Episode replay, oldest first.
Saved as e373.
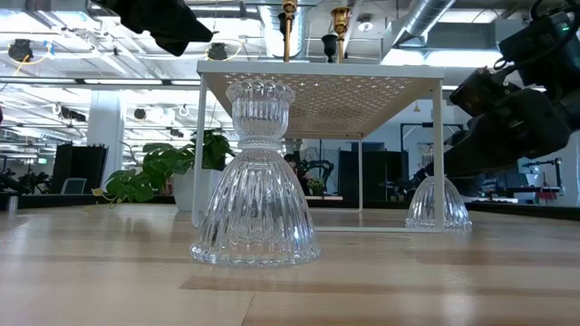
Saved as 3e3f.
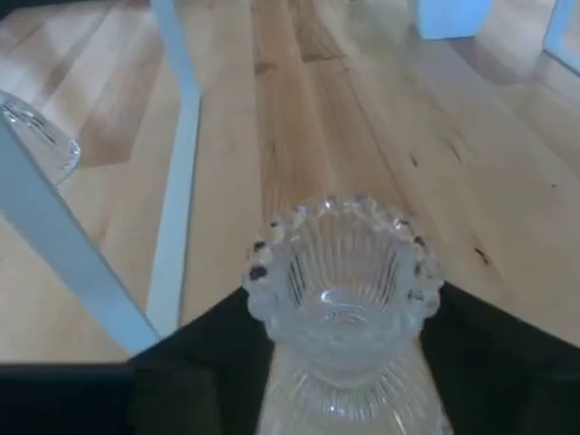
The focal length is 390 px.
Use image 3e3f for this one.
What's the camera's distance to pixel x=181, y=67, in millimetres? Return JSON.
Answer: {"estimate_mm": 297}
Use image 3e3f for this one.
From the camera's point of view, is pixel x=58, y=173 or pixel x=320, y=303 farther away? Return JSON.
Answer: {"estimate": "pixel x=58, y=173"}
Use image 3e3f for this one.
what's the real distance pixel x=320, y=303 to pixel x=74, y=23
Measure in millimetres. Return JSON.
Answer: {"estimate_mm": 539}
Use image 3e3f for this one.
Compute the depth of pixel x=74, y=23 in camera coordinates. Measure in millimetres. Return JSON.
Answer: {"estimate_mm": 486}
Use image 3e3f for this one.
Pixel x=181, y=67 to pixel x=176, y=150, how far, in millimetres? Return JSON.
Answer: {"estimate_mm": 75}
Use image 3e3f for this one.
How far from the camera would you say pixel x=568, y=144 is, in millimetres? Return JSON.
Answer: {"estimate_mm": 228}
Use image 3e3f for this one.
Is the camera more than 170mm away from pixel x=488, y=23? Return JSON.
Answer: {"estimate": true}
